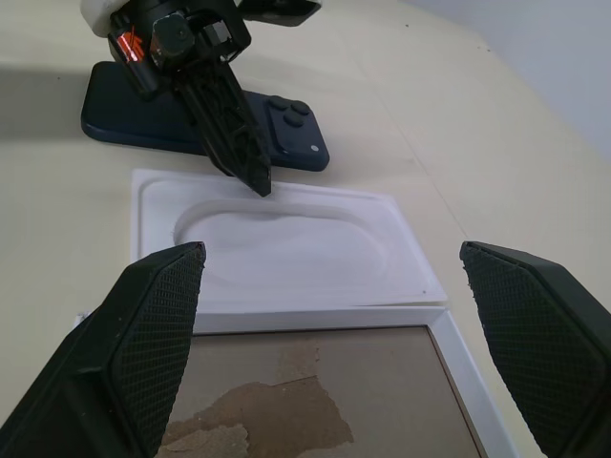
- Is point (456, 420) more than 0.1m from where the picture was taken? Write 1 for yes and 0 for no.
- 1
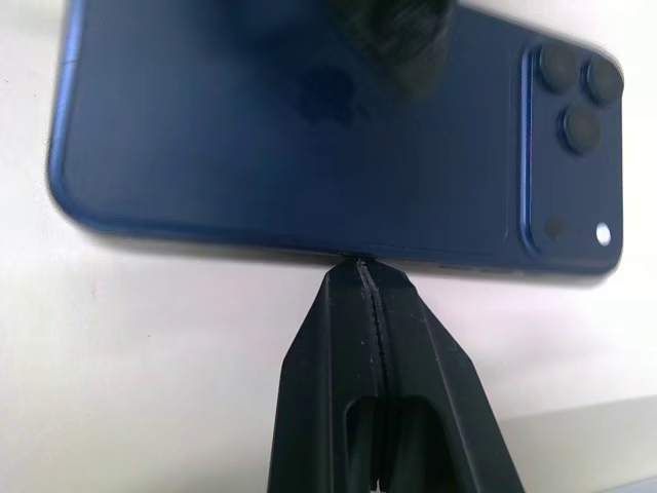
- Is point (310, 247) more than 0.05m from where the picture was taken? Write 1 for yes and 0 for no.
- 1
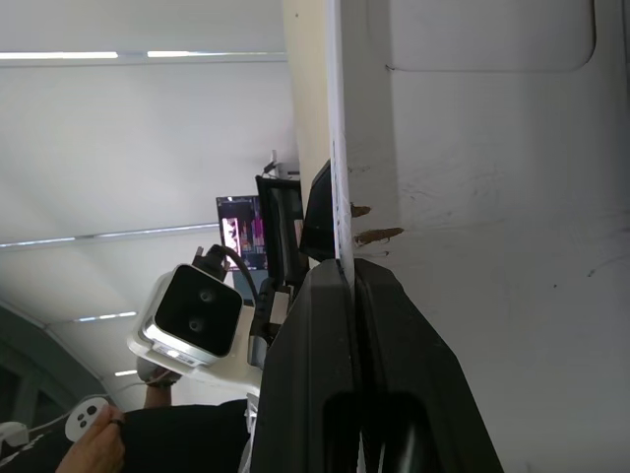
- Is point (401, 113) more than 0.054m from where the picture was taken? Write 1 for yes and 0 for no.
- 1
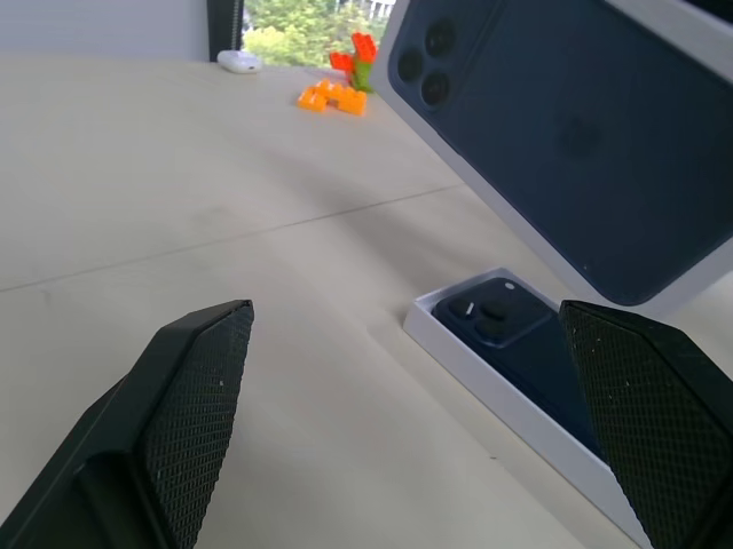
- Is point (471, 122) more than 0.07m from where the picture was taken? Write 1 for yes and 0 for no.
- 1
